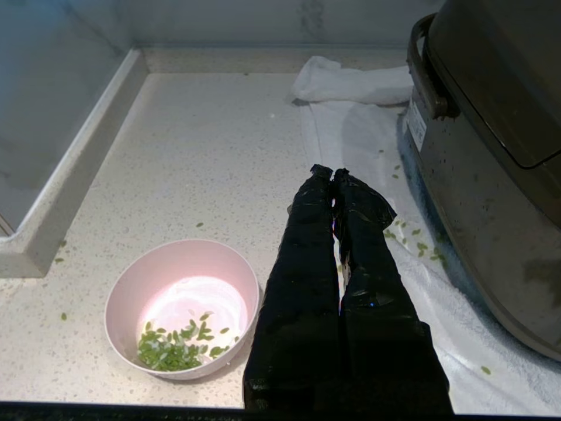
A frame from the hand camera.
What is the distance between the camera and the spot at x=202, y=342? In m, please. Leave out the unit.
0.32

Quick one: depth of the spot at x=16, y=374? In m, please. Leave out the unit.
0.31

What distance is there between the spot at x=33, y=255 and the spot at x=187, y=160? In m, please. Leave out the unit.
0.20

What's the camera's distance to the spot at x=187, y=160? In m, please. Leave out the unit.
0.48

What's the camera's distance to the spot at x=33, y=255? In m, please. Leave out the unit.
0.36

